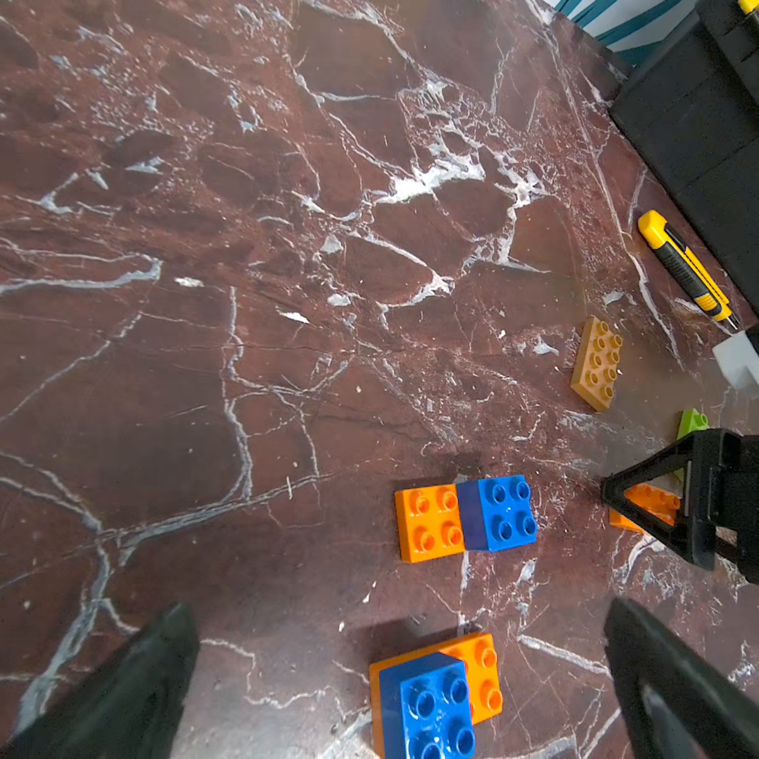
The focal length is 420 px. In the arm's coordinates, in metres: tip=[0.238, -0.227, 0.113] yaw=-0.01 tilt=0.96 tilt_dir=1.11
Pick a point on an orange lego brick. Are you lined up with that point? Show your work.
Orange lego brick: at (428, 507)
Where the gripper would land if lowered straight down: (270, 586)
Gap right in the image ≈ 0.070 m
Gap up in the image ≈ 0.032 m
Image right, in the arm's axes = (cos(yaw), sin(yaw)) = (cos(-0.01), sin(-0.01)) = (1.000, -0.010)
Image up, in the arm's axes = (-sin(yaw), cos(yaw)) = (0.010, 1.000)
Move = gap right × image right + gap up × image up = 0.070 × (1.000, -0.010) + 0.032 × (0.010, 1.000) = (0.070, 0.031) m
Target = tip + move = (0.238, -0.227) + (0.070, 0.031) = (0.308, -0.196) m
Distance to move = √(0.070² + 0.031²) = 0.077 m
Lined up (within 0.02 m)? 0.077 ≥ 0.02, so no
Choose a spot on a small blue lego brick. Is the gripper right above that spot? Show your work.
Small blue lego brick: at (496, 501)
Where the gripper would land if lowered straight down: (270, 586)
Gap right in the image ≈ 0.096 m
Gap up in the image ≈ 0.033 m
Image right, in the arm's axes = (cos(yaw), sin(yaw)) = (cos(-0.01), sin(-0.01)) = (1.000, -0.010)
Image up, in the arm's axes = (-sin(yaw), cos(yaw)) = (0.010, 1.000)
Move = gap right × image right + gap up × image up = 0.096 × (1.000, -0.010) + 0.033 × (0.010, 1.000) = (0.096, 0.032) m
Target = tip + move = (0.238, -0.227) + (0.096, 0.032) = (0.334, -0.195) m
Distance to move = √(0.096² + 0.032²) = 0.101 m
Lined up (within 0.02 m)? 0.101 ≥ 0.02, so no
